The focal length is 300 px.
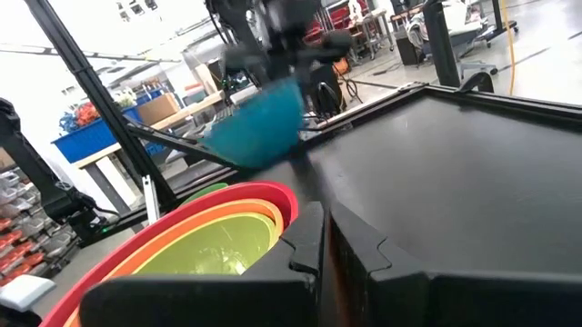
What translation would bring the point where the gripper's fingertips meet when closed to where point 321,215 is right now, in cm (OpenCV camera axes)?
(-0.2, -0.3, -2.0)

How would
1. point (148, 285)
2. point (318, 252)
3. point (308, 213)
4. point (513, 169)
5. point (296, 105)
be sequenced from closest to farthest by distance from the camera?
point (148, 285) → point (318, 252) → point (308, 213) → point (513, 169) → point (296, 105)

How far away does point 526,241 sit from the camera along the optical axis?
0.246 meters

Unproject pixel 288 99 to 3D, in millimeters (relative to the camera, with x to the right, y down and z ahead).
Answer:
(-5, -92, 413)

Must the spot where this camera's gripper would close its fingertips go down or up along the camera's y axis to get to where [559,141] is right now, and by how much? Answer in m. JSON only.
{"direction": "up", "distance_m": 0.047}

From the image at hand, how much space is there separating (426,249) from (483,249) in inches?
1.81

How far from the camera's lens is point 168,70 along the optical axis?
3030 mm

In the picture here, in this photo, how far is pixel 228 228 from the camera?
1.079 feet

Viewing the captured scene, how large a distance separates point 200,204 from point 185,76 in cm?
306.6

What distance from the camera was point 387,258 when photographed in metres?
0.063

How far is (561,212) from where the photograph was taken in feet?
0.858

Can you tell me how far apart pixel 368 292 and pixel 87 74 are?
25.76 inches

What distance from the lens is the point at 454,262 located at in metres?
0.251

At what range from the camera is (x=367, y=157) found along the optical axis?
49.6 cm

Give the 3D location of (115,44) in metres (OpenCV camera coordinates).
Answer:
(-1.788, -1.211, 2.944)

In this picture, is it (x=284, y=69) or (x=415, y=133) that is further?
(x=415, y=133)

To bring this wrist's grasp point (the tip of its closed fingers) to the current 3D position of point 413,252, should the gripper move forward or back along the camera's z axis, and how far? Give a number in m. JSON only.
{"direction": "forward", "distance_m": 0.165}

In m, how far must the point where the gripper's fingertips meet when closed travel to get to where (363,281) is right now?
0.048

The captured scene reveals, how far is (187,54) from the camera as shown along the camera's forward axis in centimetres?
308.1

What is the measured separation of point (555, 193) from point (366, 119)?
1.361 feet

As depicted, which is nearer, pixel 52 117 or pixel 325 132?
pixel 325 132

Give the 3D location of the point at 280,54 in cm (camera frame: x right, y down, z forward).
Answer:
(-1.6, -15.0, 39.9)

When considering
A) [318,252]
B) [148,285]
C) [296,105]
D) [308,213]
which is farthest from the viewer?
[296,105]

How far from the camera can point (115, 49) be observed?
2.947 metres

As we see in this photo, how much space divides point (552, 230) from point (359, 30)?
11.677ft

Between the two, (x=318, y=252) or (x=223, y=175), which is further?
(x=223, y=175)

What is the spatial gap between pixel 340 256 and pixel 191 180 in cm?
70.4
